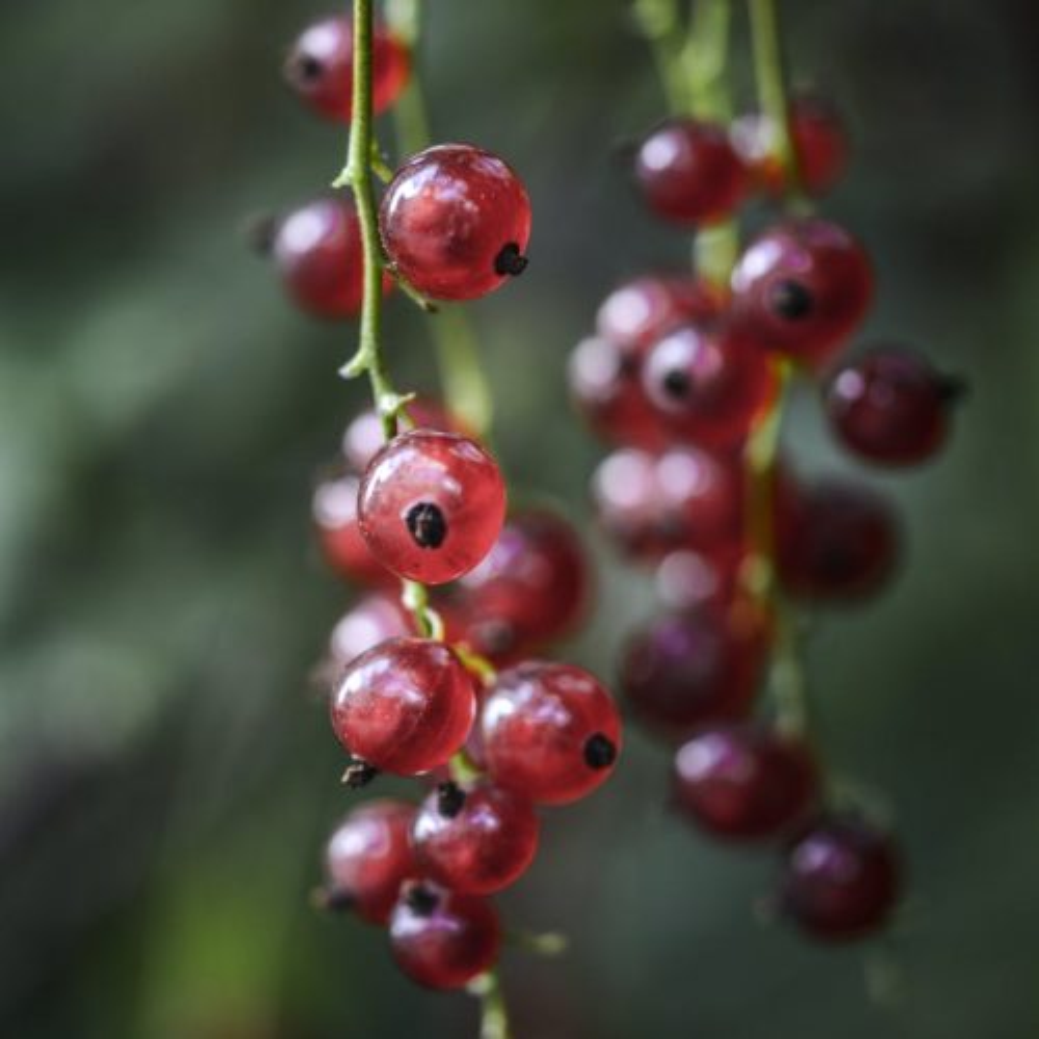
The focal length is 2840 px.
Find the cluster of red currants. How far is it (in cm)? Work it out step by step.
Pixel: (441, 541)
Edge pixels: (383, 34), (474, 973)
Apparent span = sqrt((474 - 383)^2 + (973 - 34)^2) = 943 px
Real span ≈ 5.8 cm
Depth = focal length * real span / apparent span = 2840 * 5.8 / 943 = 17.5 cm
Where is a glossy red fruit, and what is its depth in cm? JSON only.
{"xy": [456, 221], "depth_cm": 16.2}
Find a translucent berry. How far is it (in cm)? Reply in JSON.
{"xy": [431, 505], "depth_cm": 16.0}
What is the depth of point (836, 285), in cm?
19.6
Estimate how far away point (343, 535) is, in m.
0.210
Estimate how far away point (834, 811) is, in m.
0.212
